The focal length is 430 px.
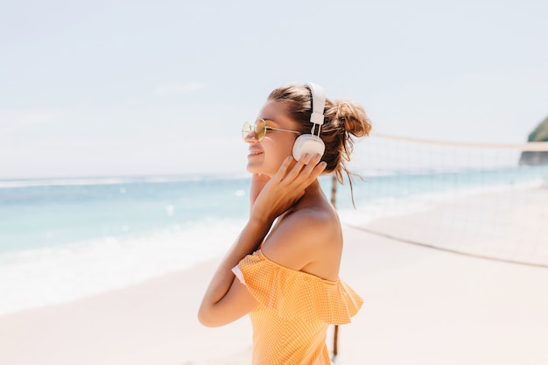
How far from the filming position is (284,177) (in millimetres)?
1384

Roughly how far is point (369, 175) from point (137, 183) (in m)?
25.4

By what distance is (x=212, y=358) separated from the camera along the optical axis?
3.73m

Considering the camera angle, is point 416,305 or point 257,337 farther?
point 416,305

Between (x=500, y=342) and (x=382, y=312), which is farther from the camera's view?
(x=382, y=312)

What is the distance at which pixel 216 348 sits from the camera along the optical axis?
12.9 ft

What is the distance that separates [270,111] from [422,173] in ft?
174

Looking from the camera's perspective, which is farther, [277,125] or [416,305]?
[416,305]

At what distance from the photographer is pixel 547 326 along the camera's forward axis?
4125mm

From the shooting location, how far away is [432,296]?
5.16m

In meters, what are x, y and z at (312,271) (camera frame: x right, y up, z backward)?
(0.12, -0.29, -1.37)

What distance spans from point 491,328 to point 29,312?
502 centimetres

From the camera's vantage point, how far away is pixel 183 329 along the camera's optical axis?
4.51m

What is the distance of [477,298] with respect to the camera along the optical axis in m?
5.01

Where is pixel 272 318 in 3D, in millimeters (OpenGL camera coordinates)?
(-4, -452, -1423)

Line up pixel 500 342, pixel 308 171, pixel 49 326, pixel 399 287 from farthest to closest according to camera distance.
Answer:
pixel 399 287, pixel 49 326, pixel 500 342, pixel 308 171

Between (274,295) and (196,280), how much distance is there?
5184mm

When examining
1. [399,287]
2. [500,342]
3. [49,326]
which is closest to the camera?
[500,342]

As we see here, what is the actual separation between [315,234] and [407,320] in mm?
3575

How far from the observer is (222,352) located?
3.84 metres

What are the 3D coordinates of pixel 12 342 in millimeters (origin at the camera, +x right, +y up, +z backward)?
(-2617, -1604, -4273)

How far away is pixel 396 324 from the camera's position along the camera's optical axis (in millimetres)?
4312

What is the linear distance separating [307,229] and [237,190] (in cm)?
3320
